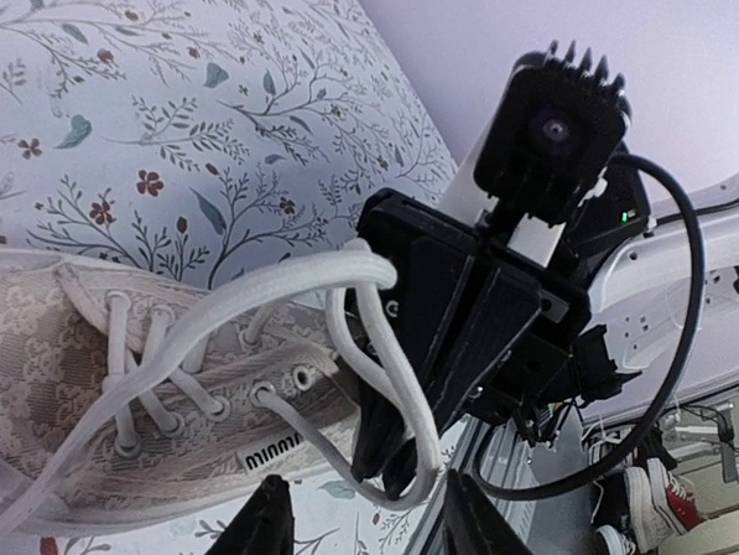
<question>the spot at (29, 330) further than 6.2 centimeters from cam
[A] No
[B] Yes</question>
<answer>B</answer>
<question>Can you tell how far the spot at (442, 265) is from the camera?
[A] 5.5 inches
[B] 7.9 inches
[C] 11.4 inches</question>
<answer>A</answer>
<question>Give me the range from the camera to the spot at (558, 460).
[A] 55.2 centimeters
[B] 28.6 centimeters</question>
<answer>A</answer>
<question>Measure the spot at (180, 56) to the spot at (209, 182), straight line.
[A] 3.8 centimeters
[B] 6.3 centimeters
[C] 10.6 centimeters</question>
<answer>C</answer>
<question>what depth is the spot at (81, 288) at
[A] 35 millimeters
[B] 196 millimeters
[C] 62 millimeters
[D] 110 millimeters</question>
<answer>D</answer>
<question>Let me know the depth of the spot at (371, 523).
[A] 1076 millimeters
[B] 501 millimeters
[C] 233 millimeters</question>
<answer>C</answer>
